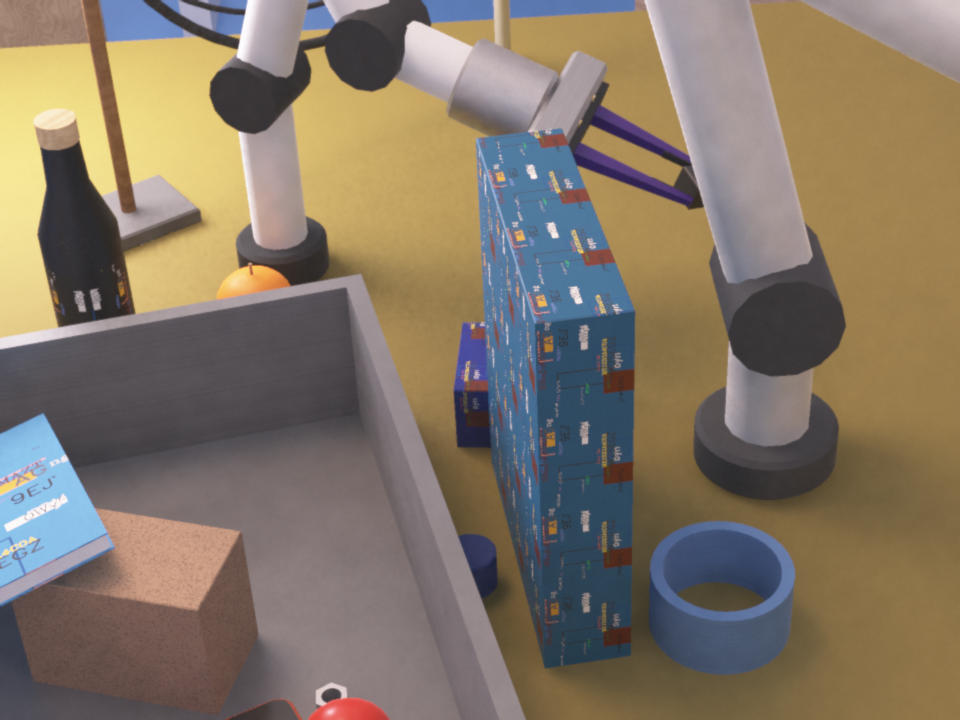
What depth does the camera see the bottle near 78,231 at (cm)?
Answer: 130.5 cm
between the box near 559,394 and the surface at 768,61 which is further from camera
Answer: the surface at 768,61
Which has the larger distance to the camera, the surface at 265,476 or the surface at 202,660?
Answer: the surface at 265,476
What distance is the surface at 502,455 from the camera at (cm)?
Answer: 122.8 cm
How far is the surface at 485,656 from where the picture was taken (cm)?
Answer: 99.0 cm
How far from the bottle near 78,231 is the box near 559,394 (cm)?
Answer: 46.4 cm
